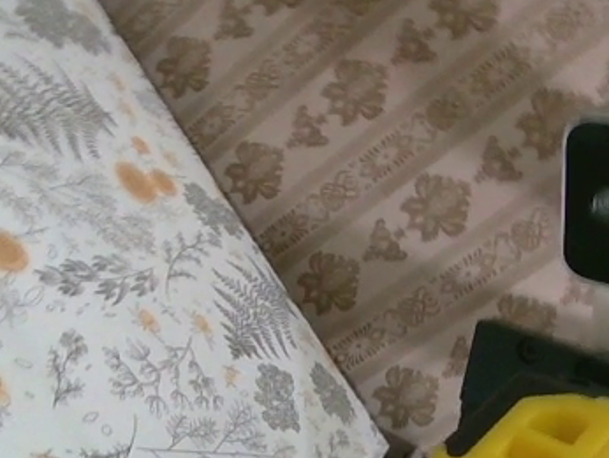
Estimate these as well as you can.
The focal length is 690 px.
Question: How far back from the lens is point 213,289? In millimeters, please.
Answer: About 552 millimeters

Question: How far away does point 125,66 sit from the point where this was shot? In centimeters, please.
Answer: About 67.6 centimeters

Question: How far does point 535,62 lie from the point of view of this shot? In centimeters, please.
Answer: About 62.6 centimeters

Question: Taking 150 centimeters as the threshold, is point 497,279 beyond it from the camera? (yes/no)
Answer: No

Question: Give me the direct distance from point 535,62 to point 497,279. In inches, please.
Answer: About 8.0 inches

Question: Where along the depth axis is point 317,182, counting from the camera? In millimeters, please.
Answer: About 705 millimeters

